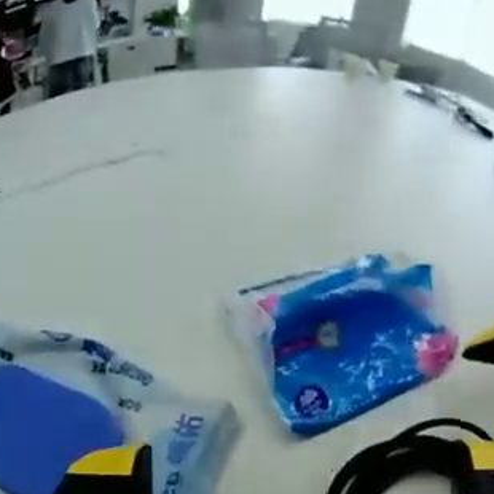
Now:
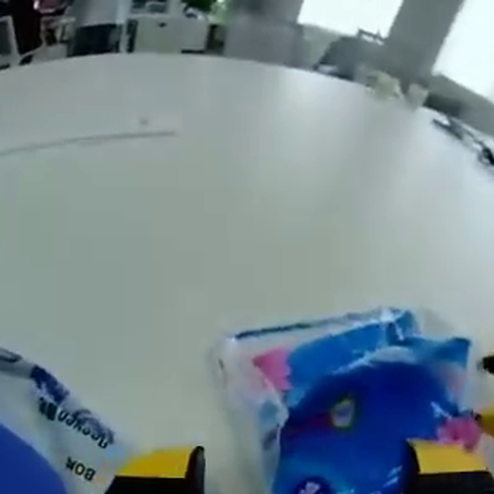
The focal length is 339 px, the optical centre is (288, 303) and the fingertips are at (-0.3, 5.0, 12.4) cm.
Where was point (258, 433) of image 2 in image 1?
[261, 358]
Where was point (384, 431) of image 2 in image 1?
[367, 346]
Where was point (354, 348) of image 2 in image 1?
[335, 287]
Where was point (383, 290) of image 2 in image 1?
[368, 242]
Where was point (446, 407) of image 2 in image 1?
[421, 325]
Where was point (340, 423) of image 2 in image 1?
[327, 342]
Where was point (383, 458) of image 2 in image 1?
[369, 368]
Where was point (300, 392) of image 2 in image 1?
[287, 320]
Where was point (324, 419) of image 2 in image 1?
[312, 341]
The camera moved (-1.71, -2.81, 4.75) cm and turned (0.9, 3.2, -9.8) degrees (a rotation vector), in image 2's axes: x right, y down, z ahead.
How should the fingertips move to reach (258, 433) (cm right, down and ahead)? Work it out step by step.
Match in image 1: (261, 358)
Lens distortion: too large to triangulate
Estimated depth: about 14.9 cm
Right of the camera: about -1.4 cm
Down from the camera: about 6.1 cm
Offset = (right, down, depth) - fingertips = (-1.4, 6.1, 14.9) - (-0.3, 5.0, 12.4) = (-1.1, 1.1, 2.5) cm
Between the fingers? no
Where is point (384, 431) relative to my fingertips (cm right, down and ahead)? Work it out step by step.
Match in image 1: (367, 346)
Lens distortion: too large to triangulate
Estimated depth: about 15.9 cm
Right of the camera: about 4.9 cm
Down from the camera: about 6.5 cm
Offset = (right, down, depth) - fingertips = (4.9, 6.5, 15.9) - (-0.3, 5.0, 12.4) = (5.2, 1.5, 3.5) cm
Between the fingers? no
